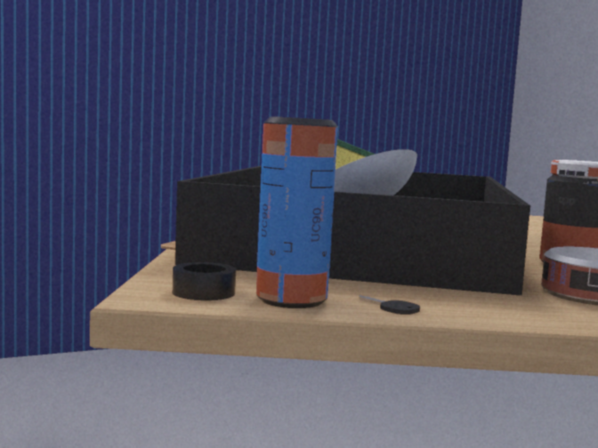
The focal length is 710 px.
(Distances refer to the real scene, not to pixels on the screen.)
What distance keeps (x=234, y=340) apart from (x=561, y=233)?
0.383m

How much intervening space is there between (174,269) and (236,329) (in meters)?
0.078

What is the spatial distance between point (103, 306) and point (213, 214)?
0.163 meters

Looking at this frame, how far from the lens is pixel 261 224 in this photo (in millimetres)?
510

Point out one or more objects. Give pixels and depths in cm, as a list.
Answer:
- key [393,306]: 51.3 cm
- can [295,212]: 49.2 cm
- jar [580,205]: 68.9 cm

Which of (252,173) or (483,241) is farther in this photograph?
(252,173)

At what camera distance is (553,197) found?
0.709m

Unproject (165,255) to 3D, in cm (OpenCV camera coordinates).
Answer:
(-12.7, 3.0, 67.8)

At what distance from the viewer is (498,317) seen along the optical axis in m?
0.509

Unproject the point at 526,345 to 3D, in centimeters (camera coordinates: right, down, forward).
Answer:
(15.2, 8.1, 47.3)

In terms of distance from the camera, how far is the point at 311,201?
19.39 inches

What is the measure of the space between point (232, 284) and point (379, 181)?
20.1cm

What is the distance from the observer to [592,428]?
261.8 cm

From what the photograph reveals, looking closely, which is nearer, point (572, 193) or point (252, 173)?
point (572, 193)

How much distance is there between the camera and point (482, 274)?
0.588m

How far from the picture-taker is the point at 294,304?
0.501 metres

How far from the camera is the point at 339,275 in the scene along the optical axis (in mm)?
610
